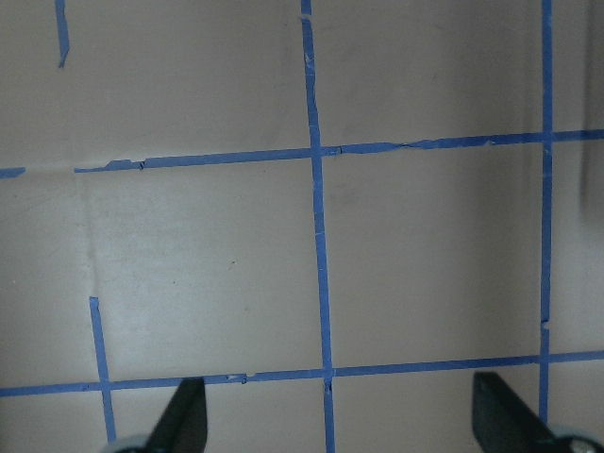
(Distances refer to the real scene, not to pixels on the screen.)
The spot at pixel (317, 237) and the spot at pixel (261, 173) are 8.9 centimeters apart.
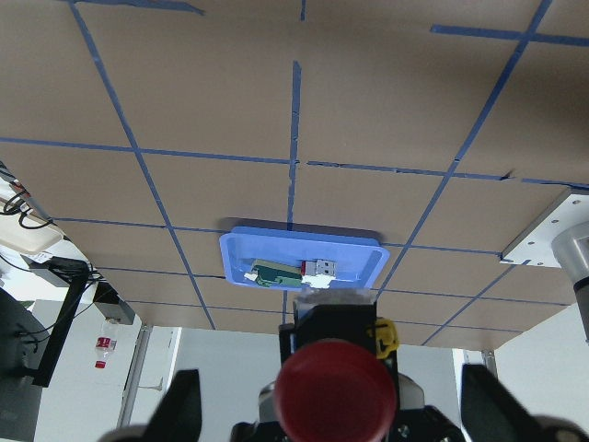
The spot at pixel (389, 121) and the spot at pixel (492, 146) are 15.7 centimeters apart.
